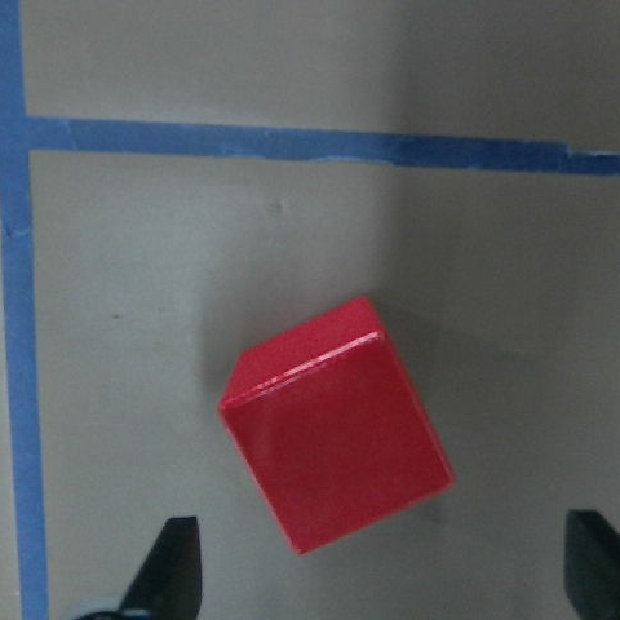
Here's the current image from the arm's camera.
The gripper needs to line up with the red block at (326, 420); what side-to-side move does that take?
From here, 0.5 in left.
